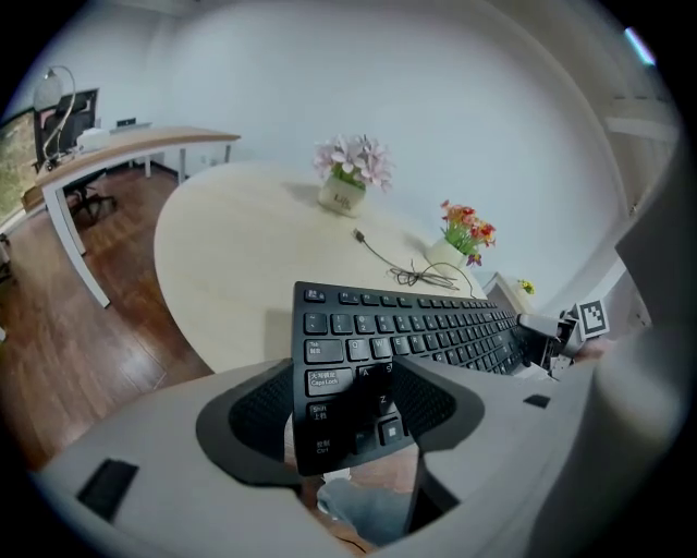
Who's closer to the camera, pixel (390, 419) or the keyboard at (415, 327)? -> pixel (390, 419)
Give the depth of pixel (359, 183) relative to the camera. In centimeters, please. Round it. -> 37
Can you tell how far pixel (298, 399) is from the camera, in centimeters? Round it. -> 9
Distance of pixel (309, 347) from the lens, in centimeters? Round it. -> 11
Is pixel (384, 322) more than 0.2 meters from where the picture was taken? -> no
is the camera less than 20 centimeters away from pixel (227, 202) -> no
